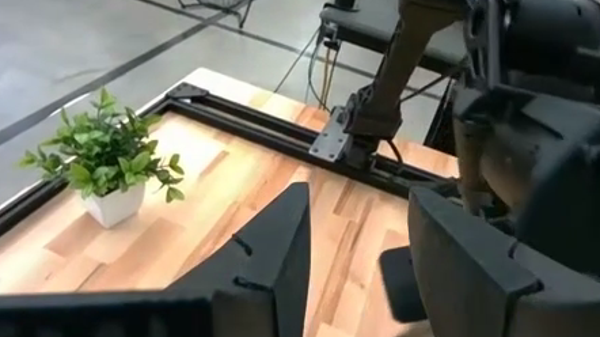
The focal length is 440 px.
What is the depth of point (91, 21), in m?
2.87
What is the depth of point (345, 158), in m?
0.78
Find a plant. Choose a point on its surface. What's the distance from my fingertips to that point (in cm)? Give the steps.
Where the fingertips would meet: at (366, 204), depth ≈ 11.0 cm
Plant: at (106, 155), depth ≈ 54.1 cm
Ahead = object depth - fingertip depth = 54.1 - 11.0 = 43.1 cm
Right of the fingertips ≈ -28.1 cm
Down from the fingertips ≈ 1.5 cm
Total distance = √(ahead² + right² + down²) = √(43.1² + (-28.1)² + 1.5²) = 51.5 cm
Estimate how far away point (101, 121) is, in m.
0.54
